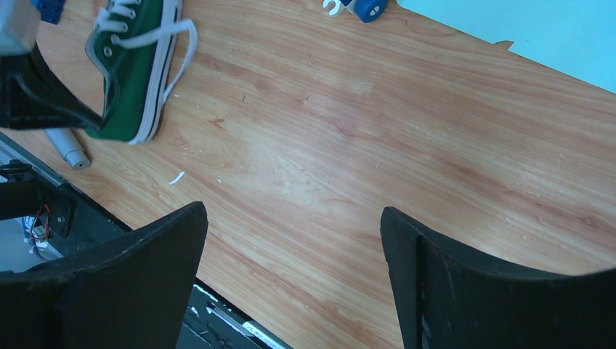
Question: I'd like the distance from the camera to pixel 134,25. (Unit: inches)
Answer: 14.0

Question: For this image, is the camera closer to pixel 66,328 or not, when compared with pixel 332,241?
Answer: yes

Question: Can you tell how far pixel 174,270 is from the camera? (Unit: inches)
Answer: 4.4

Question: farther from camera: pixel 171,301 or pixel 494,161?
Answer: pixel 494,161

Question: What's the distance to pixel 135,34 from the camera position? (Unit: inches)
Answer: 14.2

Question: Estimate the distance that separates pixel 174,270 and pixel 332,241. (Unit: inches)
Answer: 9.0

